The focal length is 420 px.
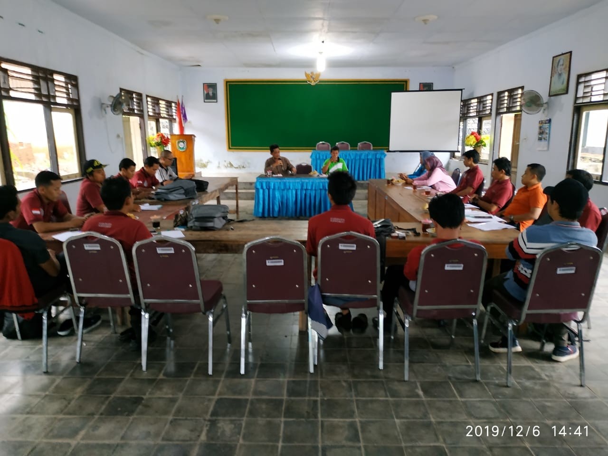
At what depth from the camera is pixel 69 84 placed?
5.45 m

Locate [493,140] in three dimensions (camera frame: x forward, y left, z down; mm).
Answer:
(8062, -3677, -1693)

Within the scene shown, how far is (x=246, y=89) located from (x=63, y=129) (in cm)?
573

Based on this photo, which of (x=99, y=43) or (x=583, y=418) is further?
(x=99, y=43)

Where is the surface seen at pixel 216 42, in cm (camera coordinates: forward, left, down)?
(716, 150, -321)

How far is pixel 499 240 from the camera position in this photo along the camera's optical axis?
2.80 meters

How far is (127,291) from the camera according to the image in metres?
2.38

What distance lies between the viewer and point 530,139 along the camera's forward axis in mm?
6664

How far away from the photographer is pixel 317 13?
5.34m

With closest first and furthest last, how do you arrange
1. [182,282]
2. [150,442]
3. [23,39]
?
[150,442] → [182,282] → [23,39]

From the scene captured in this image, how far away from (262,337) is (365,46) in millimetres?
6324

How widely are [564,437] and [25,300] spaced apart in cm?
282

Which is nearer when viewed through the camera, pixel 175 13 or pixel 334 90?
pixel 175 13

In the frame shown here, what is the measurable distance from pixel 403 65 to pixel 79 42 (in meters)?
7.19

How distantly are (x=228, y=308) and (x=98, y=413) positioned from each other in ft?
4.52

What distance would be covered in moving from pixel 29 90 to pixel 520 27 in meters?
6.63

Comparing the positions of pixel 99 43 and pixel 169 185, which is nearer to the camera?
pixel 169 185

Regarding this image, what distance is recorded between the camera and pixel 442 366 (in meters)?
2.48

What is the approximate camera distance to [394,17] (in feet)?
18.2

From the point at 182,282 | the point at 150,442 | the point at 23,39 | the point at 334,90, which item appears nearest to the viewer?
the point at 150,442

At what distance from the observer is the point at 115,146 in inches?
264

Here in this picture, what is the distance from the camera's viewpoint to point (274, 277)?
2.28 meters

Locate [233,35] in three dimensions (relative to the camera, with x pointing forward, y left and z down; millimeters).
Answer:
(6672, 1126, -3088)
